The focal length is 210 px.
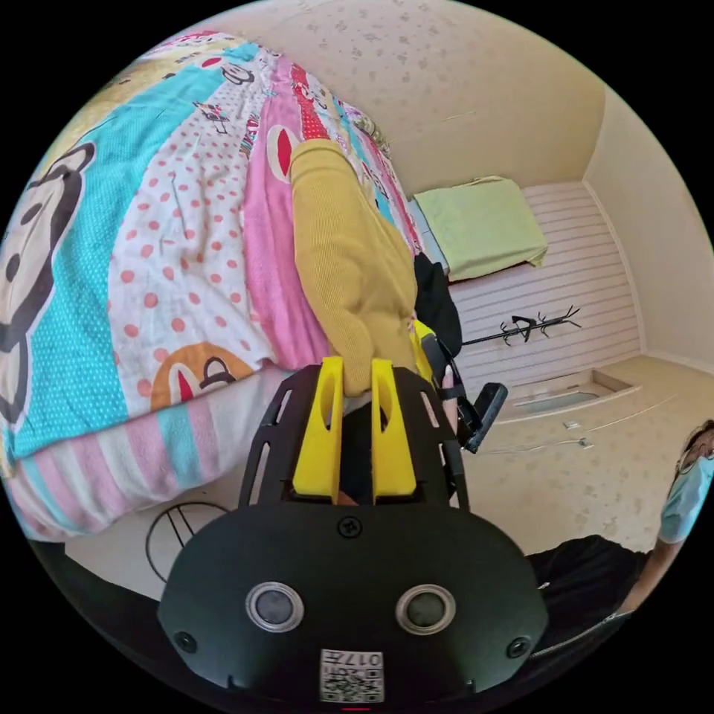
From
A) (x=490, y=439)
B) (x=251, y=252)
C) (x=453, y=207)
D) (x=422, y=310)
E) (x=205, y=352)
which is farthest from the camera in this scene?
(x=453, y=207)

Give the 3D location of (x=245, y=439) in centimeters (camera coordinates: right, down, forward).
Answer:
(-7.9, 5.3, 12.7)

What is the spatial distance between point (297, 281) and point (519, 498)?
1.175 metres

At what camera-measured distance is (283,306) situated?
0.167 m

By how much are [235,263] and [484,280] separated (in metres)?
2.566

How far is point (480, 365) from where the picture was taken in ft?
7.439

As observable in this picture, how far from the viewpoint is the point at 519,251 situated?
4.928ft

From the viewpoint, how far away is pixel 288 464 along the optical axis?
0.066m

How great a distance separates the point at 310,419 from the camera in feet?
0.273

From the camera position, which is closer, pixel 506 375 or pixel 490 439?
pixel 490 439

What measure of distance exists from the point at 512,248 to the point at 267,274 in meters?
2.313

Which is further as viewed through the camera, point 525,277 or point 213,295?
point 525,277

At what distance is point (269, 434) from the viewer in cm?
7.6

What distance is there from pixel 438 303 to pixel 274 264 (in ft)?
1.832

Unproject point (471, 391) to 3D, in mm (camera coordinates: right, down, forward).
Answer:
(1382, 351, 2393)

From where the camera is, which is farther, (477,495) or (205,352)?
(477,495)

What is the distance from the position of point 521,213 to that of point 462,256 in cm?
86.2

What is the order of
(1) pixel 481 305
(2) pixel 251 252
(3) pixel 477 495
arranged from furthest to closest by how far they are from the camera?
(1) pixel 481 305 → (3) pixel 477 495 → (2) pixel 251 252

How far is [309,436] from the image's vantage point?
7.7 centimetres

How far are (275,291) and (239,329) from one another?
5.9 cm

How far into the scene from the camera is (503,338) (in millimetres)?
2007

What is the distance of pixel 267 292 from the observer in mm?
160

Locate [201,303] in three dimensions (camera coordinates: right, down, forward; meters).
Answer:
(-0.099, -0.037, 0.106)
